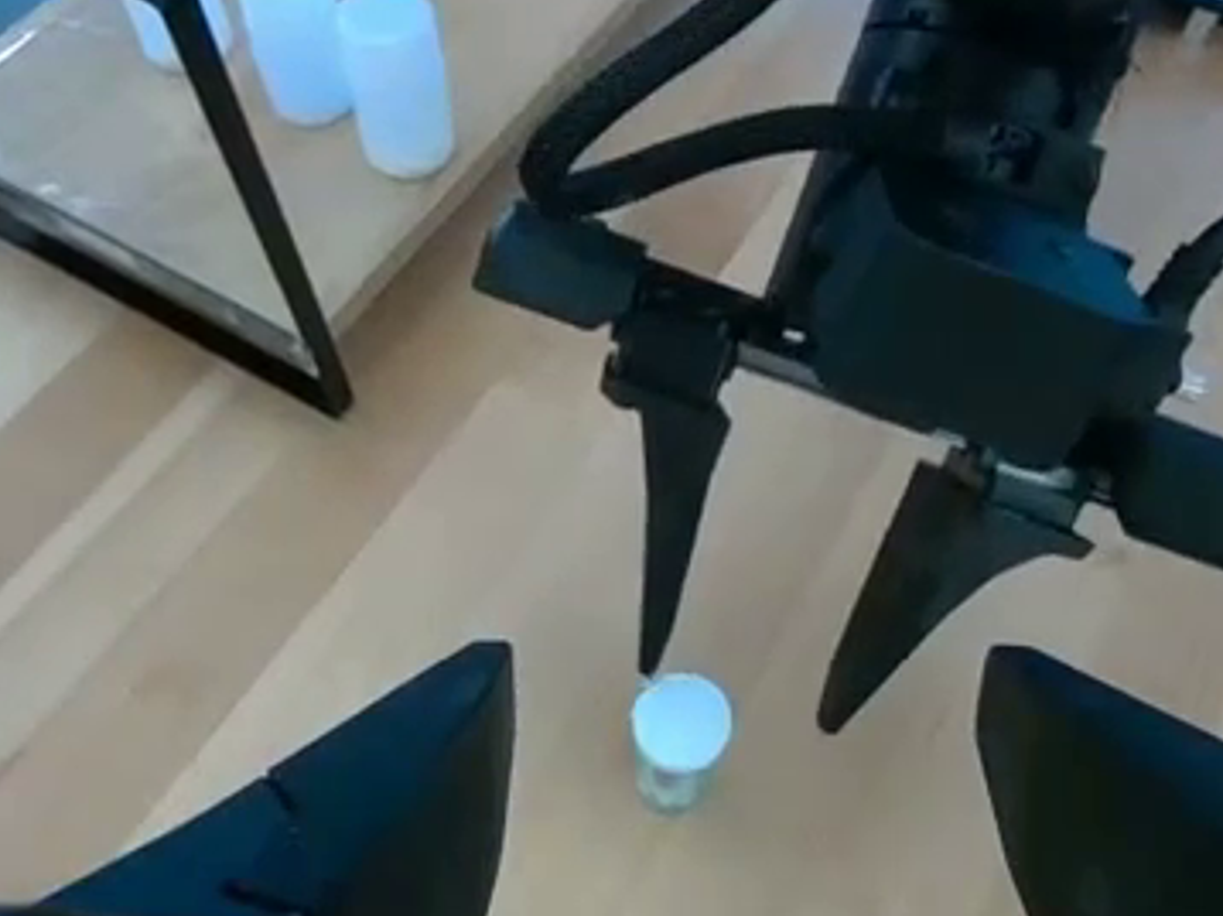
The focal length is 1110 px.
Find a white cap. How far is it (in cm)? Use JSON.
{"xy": [387, 18], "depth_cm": 36.0}
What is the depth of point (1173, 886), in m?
0.072
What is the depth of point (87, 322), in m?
0.425
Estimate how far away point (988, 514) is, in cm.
24.6
